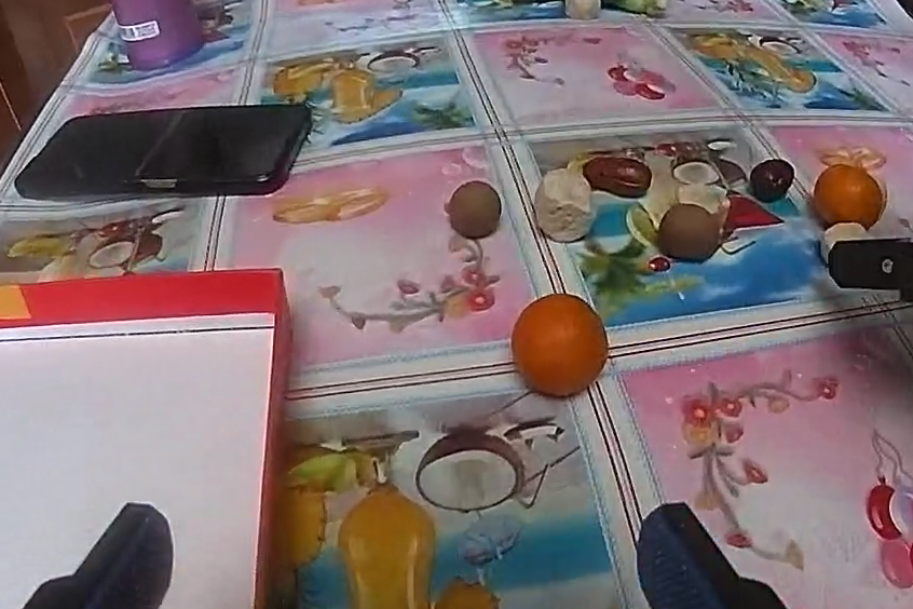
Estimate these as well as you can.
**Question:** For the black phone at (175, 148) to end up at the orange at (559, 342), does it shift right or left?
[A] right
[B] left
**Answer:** [A] right

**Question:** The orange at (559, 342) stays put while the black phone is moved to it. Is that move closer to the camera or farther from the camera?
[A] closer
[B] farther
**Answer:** [A] closer

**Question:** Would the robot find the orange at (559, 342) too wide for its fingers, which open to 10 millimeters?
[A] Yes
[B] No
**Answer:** [A] Yes

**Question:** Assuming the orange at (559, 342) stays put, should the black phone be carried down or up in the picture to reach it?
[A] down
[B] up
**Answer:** [A] down

